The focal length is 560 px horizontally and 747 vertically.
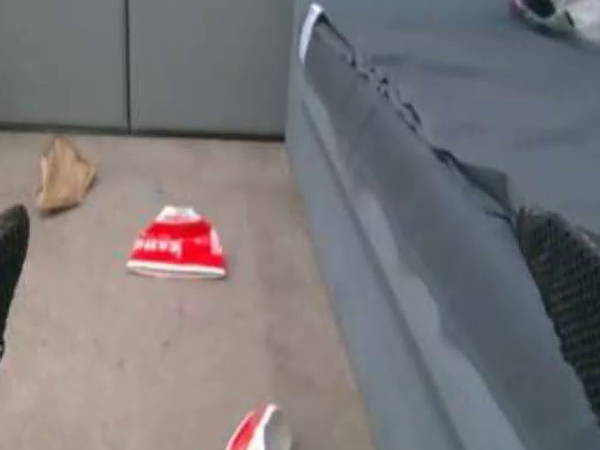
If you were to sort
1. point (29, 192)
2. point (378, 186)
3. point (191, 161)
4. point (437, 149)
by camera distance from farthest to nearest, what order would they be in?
1. point (191, 161)
2. point (29, 192)
3. point (378, 186)
4. point (437, 149)

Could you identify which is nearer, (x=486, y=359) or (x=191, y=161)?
(x=486, y=359)

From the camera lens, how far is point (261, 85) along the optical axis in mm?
1484

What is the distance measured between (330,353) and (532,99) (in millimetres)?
369

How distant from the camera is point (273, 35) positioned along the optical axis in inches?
56.97

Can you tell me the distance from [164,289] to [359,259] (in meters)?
0.337

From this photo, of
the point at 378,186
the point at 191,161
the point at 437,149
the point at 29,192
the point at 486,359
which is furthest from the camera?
the point at 191,161

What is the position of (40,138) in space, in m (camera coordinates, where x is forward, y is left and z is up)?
(1.371, 0.666, 0.170)

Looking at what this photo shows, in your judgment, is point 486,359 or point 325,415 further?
point 325,415

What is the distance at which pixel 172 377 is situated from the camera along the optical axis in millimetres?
756

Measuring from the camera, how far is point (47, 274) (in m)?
0.909

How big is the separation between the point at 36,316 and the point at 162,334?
7.79 inches

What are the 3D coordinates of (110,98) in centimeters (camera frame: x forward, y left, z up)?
(141.9, 49.7, 25.2)

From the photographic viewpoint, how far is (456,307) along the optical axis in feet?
1.628

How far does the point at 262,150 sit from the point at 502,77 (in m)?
0.771

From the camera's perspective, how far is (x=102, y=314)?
84.6 centimetres

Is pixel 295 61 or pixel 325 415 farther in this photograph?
pixel 295 61

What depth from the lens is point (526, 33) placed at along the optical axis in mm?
1081

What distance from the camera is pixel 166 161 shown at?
1.322 m

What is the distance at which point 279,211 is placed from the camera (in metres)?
1.195

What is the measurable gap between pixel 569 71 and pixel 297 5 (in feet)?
2.028

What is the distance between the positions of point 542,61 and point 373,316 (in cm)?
40.6

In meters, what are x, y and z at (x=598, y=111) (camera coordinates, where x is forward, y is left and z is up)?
(0.658, -0.322, 0.094)
